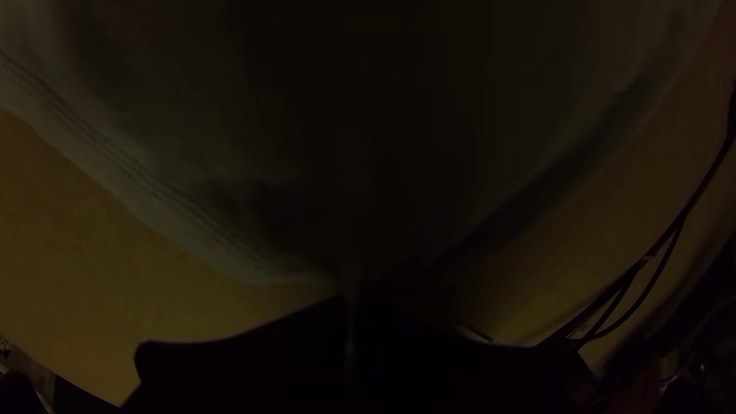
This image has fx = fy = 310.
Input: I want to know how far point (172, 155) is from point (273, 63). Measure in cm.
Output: It's about 3.4 cm.
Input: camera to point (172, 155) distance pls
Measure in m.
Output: Depth: 0.064 m.
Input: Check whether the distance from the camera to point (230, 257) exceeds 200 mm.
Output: No
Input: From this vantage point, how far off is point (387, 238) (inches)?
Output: Roughly 3.6 in.
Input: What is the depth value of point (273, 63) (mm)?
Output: I'd estimate 58 mm.
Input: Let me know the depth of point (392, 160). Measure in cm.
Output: 7.7 cm, roughly.
